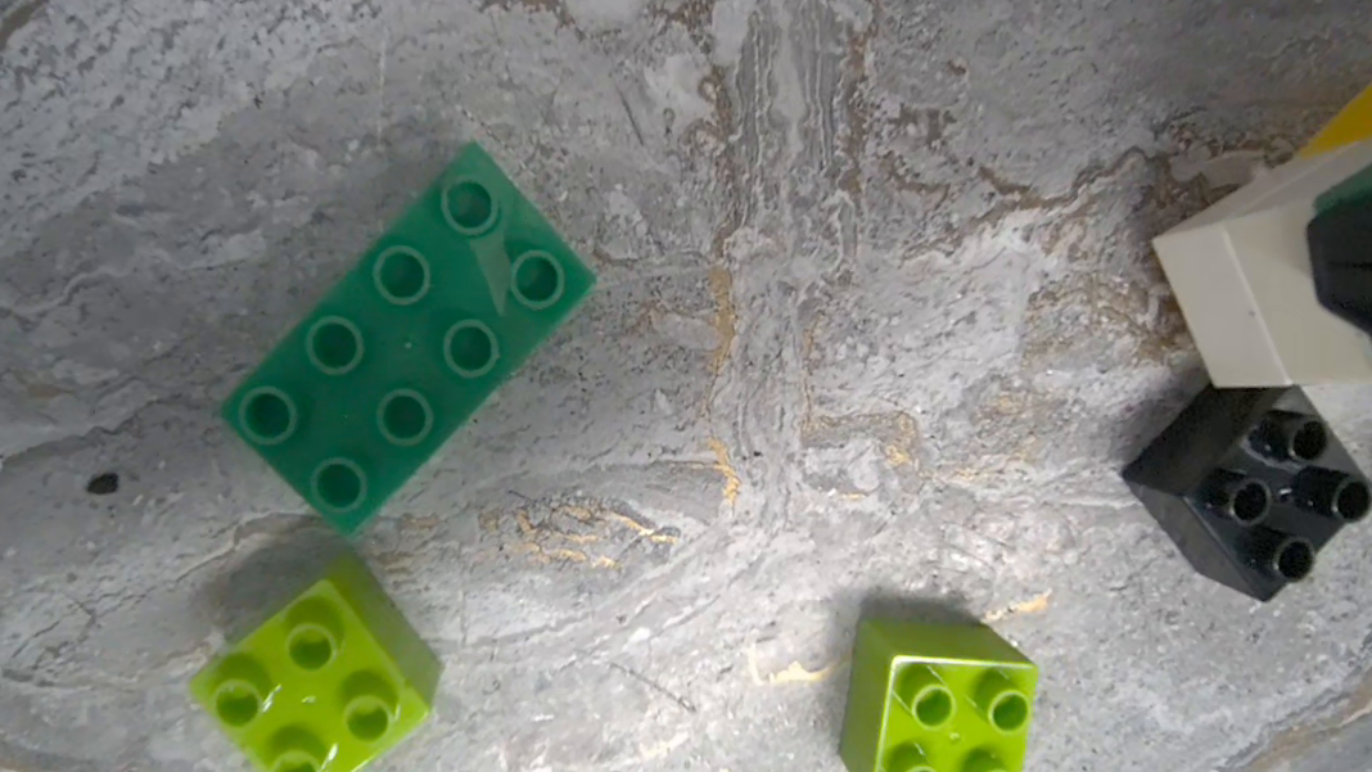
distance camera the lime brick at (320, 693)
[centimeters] It's about 15.4 centimeters away.
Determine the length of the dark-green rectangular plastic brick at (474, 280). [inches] Roughly 2.4 inches.
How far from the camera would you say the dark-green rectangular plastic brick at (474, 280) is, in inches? Somewhere near 5.8 inches.
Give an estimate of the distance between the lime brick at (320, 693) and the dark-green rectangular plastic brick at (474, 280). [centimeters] roughly 7.4 centimeters
